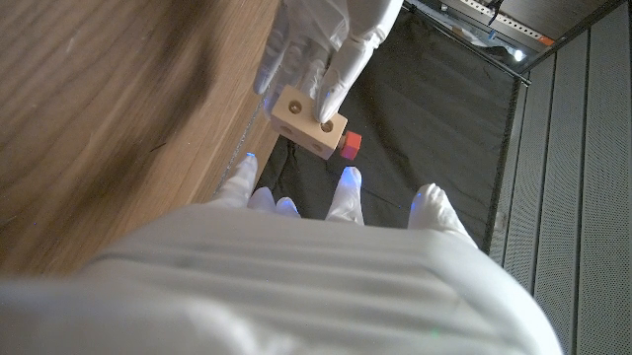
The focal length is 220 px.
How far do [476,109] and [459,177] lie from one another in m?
0.30

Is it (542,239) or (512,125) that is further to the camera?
(542,239)

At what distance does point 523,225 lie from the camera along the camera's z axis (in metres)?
1.30

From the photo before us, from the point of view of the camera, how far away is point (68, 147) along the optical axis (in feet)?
0.49

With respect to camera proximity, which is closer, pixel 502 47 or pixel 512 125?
pixel 512 125

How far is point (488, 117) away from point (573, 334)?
38.41 inches

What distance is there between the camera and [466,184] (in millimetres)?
809

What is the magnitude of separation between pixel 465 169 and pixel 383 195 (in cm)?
34.9

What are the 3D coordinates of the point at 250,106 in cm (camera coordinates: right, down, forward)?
(-13.0, -13.6, 40.8)

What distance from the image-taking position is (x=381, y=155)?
0.78 m

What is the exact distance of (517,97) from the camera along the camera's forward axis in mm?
945

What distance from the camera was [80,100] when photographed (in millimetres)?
147

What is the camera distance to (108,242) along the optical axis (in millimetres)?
214

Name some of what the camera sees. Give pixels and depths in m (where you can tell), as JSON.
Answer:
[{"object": "red screw", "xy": [350, 145]}, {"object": "wooden block", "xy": [308, 122], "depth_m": 0.197}]

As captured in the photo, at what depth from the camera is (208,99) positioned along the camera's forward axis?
0.28 m

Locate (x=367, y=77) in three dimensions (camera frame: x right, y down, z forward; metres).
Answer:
(0.184, -0.385, 0.848)

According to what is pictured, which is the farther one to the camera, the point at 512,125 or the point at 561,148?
the point at 561,148

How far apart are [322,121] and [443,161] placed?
2.533ft
